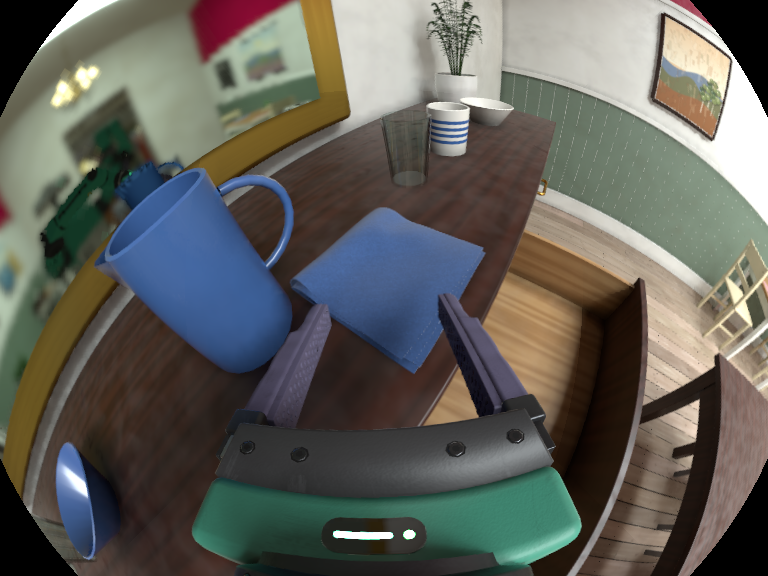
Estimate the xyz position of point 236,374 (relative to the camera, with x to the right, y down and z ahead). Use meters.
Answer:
(-0.146, 0.086, 0.212)

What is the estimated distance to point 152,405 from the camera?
187 millimetres

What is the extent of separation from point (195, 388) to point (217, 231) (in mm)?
180

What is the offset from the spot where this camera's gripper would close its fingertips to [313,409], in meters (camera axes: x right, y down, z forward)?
(-0.058, 0.086, 0.021)

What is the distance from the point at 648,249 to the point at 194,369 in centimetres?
290.8

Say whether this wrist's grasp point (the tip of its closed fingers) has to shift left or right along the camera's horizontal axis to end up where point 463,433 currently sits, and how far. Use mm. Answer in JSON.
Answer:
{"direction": "right", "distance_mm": 20}

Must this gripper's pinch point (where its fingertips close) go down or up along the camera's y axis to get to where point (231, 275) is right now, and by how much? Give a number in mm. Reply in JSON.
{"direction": "up", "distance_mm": 24}

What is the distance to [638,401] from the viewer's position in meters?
0.180

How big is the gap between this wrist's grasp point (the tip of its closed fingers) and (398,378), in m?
0.069

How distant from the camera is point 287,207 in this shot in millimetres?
226

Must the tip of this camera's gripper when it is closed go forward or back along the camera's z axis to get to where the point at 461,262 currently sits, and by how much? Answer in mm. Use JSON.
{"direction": "forward", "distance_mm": 91}

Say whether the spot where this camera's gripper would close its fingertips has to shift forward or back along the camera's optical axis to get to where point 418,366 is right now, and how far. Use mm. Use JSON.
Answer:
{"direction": "forward", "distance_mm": 34}

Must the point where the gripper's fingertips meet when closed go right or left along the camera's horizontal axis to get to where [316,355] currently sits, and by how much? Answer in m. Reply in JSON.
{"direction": "left", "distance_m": 0.036}

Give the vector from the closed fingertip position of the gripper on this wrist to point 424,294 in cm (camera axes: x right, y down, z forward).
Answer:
(3.9, -0.9, 7.2)

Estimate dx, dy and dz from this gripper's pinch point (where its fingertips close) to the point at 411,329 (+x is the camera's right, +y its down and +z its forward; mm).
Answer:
(24, 21, 51)

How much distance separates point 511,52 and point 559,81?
421 millimetres

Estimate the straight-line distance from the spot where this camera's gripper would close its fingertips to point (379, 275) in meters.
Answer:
0.099

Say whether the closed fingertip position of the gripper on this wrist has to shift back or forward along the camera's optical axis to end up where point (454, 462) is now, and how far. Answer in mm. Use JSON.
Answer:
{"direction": "back", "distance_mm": 123}

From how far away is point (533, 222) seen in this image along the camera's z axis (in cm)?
177.0

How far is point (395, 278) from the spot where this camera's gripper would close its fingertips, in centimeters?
9.5
